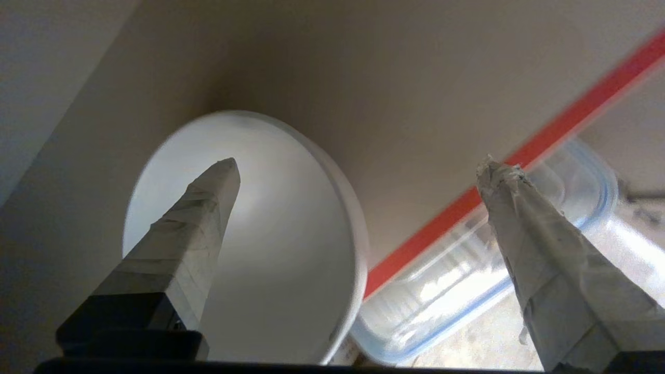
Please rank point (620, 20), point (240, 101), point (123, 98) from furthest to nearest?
point (123, 98), point (240, 101), point (620, 20)

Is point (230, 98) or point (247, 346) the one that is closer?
point (247, 346)

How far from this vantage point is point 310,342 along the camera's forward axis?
0.136 meters

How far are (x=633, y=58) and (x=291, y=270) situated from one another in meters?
0.173

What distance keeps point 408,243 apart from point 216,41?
187 millimetres

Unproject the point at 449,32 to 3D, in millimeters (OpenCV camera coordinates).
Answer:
(59, -80, 169)

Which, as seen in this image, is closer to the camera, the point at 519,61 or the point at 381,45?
the point at 519,61

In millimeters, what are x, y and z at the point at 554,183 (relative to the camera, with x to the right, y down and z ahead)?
(216, -6, 323)

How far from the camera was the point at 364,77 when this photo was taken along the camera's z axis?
188 millimetres

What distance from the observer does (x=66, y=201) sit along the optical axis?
277mm

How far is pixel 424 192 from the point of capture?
0.563 feet

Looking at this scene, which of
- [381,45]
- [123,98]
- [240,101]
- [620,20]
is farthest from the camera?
[123,98]

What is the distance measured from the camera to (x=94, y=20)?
24.3cm

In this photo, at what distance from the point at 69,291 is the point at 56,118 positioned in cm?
14.7

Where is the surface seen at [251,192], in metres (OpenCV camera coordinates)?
(-0.038, 0.002, 0.154)

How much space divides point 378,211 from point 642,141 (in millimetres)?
257

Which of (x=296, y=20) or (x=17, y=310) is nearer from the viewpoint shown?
(x=296, y=20)

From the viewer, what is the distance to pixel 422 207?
17.2 centimetres

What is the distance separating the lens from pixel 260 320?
0.479 feet

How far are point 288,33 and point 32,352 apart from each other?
0.344 meters

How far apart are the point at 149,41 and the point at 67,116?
0.103 meters

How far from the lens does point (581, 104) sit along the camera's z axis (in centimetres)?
14.4

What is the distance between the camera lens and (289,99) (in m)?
0.206
